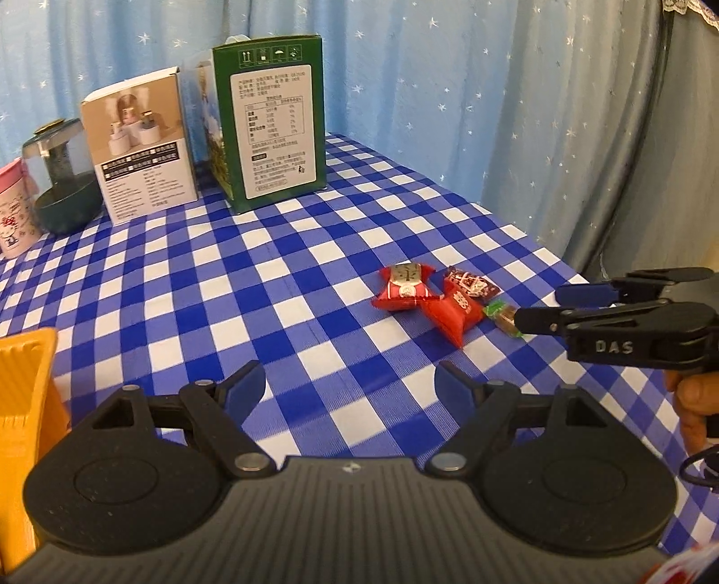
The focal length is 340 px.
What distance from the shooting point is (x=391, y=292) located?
0.257 metres

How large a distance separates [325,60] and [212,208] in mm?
442

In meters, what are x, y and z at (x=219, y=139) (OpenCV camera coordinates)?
(-0.147, -0.163, 0.332)

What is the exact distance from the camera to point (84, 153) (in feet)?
1.156

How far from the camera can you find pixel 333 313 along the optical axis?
0.273 metres

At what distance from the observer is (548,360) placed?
23.5 centimetres

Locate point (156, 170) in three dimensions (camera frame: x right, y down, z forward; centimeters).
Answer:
(-25.5, -14.9, 36.9)

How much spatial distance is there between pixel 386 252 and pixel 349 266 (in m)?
0.044

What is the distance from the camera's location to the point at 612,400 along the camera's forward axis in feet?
0.653

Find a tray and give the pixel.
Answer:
(27, 404)

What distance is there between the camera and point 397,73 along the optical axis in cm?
63.6

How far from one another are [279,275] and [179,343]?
0.361ft

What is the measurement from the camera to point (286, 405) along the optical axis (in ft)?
0.688

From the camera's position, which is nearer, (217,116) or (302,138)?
(217,116)

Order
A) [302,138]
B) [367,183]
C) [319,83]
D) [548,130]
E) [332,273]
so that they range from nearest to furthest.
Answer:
[332,273] → [319,83] → [302,138] → [367,183] → [548,130]

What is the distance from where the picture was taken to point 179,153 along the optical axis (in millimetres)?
371

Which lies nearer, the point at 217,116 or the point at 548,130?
the point at 217,116

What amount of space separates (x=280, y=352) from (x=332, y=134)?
1.785 ft

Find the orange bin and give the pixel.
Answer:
(24, 381)
